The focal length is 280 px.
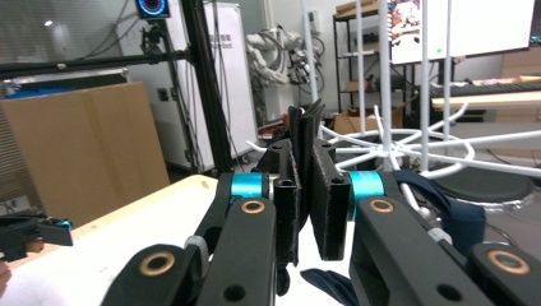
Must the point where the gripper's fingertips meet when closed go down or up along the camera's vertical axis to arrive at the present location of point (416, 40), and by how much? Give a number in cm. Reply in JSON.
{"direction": "up", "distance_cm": 58.9}

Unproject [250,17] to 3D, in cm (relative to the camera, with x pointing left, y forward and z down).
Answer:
(25.6, 356.1, -174.3)

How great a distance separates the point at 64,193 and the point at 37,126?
42.3 centimetres

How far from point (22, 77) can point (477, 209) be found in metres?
1.29

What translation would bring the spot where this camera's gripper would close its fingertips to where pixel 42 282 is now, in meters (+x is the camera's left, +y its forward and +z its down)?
(0.358, 0.310, 0.193)

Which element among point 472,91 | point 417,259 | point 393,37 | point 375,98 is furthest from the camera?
point 375,98

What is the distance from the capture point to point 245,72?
2.58 metres

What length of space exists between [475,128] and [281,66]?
1.99 meters

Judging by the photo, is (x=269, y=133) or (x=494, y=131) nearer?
(x=494, y=131)

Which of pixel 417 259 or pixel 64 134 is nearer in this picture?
pixel 417 259

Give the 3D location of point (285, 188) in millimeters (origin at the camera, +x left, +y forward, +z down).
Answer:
(-4, 84, 11)

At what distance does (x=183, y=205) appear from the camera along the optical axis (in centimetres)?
59.8

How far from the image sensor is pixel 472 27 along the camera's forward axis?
131.1 cm

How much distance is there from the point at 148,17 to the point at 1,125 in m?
1.51

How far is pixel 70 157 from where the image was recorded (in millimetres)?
1651

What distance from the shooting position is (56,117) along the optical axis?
5.125 feet

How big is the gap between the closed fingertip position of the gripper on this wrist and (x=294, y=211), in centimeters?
3.0

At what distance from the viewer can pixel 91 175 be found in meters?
1.75

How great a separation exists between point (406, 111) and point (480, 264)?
276.8 centimetres

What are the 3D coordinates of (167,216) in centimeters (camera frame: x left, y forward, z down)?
(21.1, 56.7, 13.1)

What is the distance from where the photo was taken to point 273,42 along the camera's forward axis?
303.3 cm

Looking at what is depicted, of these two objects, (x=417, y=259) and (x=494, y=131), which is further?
(x=494, y=131)

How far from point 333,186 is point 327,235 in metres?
0.02

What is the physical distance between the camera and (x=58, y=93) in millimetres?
1573

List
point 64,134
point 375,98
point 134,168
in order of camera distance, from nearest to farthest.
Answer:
point 64,134, point 134,168, point 375,98

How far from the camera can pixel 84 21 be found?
2.45 metres

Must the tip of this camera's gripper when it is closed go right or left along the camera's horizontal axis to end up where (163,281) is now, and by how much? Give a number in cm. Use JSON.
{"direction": "left", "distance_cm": 2.7}
